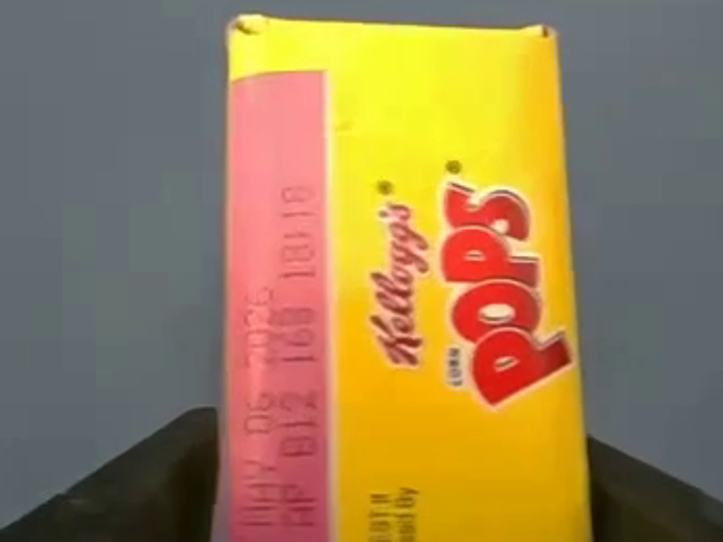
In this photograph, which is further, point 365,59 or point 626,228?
point 626,228

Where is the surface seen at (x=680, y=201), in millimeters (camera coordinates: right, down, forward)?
(99, -21, 223)

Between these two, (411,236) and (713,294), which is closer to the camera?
(411,236)

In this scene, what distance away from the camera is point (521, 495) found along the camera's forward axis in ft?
0.22

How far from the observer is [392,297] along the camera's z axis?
70mm

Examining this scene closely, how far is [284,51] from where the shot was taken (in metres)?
0.08

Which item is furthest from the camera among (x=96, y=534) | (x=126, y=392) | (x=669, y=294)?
(x=669, y=294)

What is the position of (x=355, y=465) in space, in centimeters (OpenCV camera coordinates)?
(-0.1, 1.9, 6.6)

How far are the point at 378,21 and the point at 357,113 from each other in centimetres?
16.2

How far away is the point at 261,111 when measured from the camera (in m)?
0.07

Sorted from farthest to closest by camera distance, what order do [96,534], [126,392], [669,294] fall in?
[669,294] → [126,392] → [96,534]

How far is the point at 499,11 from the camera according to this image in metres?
0.23

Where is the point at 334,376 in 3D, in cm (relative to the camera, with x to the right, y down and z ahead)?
(-0.3, 1.1, 6.8)

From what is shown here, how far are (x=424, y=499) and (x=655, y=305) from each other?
0.557 ft

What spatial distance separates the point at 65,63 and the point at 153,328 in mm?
87

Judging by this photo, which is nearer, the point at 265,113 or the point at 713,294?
the point at 265,113

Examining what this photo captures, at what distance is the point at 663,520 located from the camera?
0.07 meters

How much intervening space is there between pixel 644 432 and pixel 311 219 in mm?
168

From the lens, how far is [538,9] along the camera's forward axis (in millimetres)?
233

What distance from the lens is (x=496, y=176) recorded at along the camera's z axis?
0.07m

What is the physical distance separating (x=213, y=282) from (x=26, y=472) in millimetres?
73

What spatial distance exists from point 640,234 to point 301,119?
172 mm

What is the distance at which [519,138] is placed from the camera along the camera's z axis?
7.6cm
